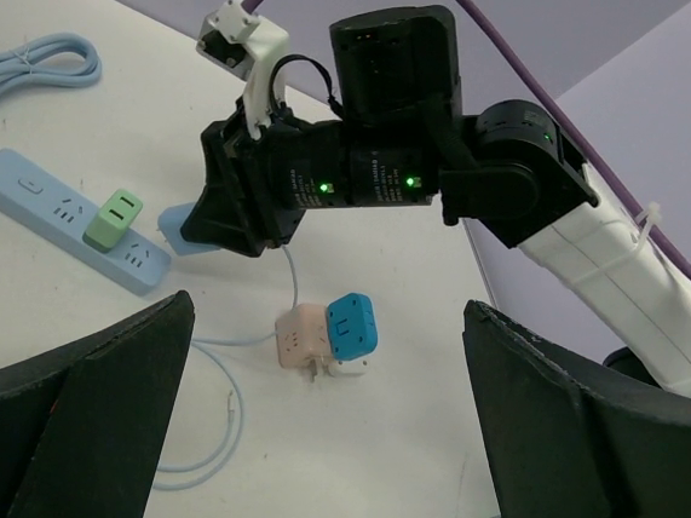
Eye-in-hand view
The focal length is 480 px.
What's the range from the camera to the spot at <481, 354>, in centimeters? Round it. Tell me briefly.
Around 13 cm.
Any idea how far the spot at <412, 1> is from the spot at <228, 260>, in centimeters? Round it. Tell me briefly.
Close to 49 cm.
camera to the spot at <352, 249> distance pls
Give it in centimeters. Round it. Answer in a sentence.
I'd estimate 71 cm.
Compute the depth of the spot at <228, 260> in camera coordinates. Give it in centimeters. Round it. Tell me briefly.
Roughly 55 cm from the viewpoint.
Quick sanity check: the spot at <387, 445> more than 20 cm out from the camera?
Yep
